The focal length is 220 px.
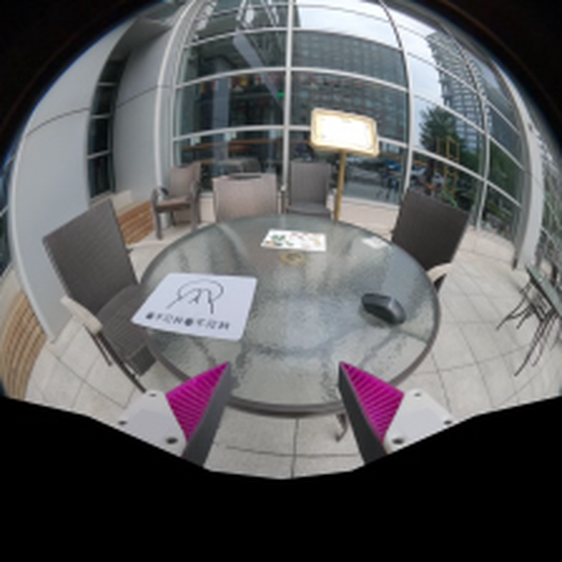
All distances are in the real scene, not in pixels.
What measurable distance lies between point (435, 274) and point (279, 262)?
0.702 meters

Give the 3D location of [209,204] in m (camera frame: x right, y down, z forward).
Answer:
(-1.114, -1.174, 3.133)

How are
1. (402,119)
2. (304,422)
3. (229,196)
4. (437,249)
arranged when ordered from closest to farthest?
(304,422) → (437,249) → (229,196) → (402,119)

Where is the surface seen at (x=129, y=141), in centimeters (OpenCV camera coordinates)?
(-249.2, -226.7, 232.1)

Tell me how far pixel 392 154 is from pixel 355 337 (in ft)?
10.736

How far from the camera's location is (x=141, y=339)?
0.775 m

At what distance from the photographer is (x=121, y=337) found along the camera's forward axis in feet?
2.526

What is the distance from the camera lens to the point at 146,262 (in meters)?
2.248

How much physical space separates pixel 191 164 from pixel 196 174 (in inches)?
10.32

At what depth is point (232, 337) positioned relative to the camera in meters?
0.401

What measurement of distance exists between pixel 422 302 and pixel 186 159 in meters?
3.802

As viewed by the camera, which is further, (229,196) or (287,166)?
(287,166)

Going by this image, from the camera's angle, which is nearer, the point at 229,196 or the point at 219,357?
the point at 219,357

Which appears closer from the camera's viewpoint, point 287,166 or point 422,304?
point 422,304

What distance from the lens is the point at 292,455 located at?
0.751 meters

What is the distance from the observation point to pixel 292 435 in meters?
0.838

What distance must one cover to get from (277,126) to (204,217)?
5.846 ft

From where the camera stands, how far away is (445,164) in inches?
93.67

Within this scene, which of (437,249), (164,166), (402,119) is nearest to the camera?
(437,249)

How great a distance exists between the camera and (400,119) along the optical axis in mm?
2107

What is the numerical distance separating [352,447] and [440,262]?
3.782 ft

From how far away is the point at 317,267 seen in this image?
0.627m

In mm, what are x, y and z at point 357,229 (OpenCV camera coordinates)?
(334, -223, 909)
